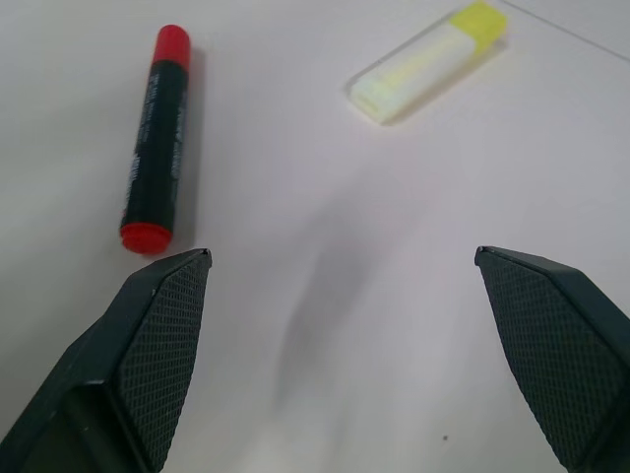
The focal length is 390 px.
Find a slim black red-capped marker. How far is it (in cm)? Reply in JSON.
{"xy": [154, 179], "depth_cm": 13.9}
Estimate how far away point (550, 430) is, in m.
0.07
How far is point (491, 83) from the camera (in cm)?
20.9
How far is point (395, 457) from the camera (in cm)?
12.1
